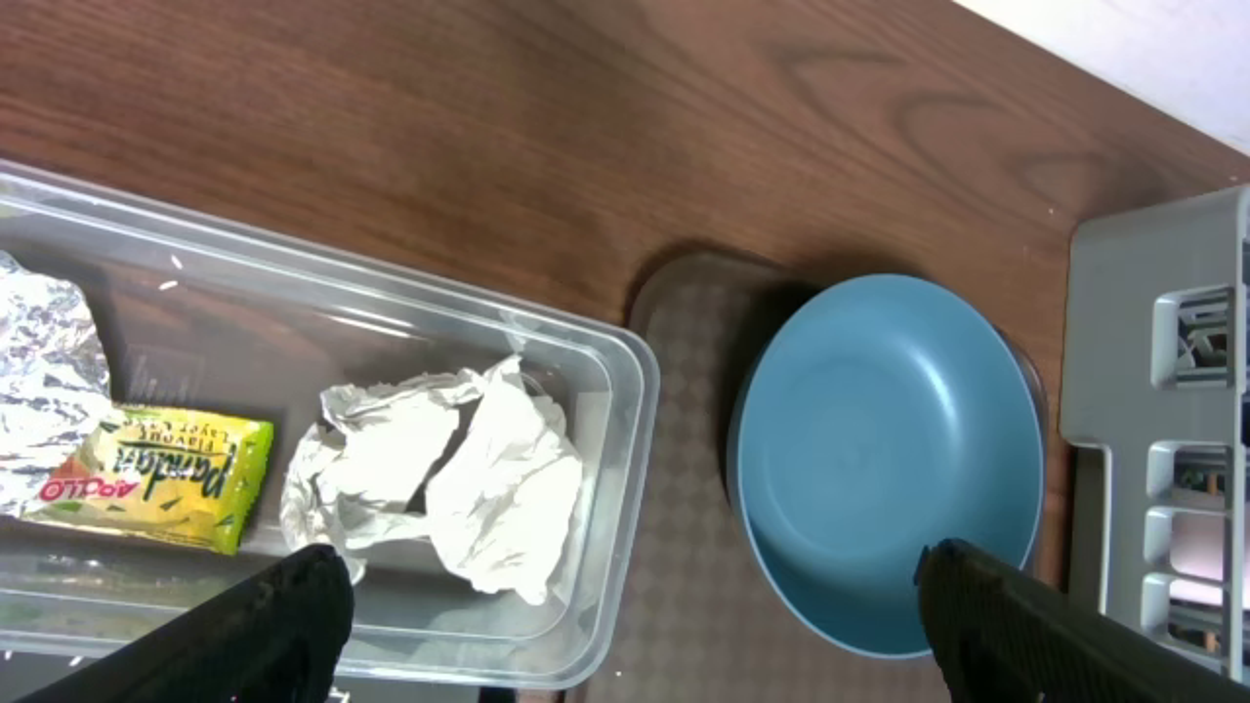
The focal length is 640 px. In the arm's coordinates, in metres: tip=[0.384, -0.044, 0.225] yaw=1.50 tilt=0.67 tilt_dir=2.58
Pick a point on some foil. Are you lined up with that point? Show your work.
Foil: at (53, 364)
Spot straight below the gripper: (469, 480)
Gap right in the picture ≈ -0.161 m
Gap up in the picture ≈ 0.048 m
Picture right, in the arm's axes = (cos(yaw), sin(yaw)) = (cos(1.50), sin(1.50)) = (0.071, 0.997)
Picture up, in the arm's axes = (-sin(yaw), cos(yaw)) = (-0.997, 0.071)
Move = gap right * picture right + gap up * picture up = -0.161 * (0.071, 0.997) + 0.048 * (-0.997, 0.071) = (-0.059, -0.157) m
New position = tip + move = (0.384, -0.044) + (-0.059, -0.157) = (0.325, -0.201) m
Distance to move = sqrt((-0.059)^2 + (-0.157)^2) = 0.168 m
Lined up (within 0.02 m)? 0.168 >= 0.02, so no
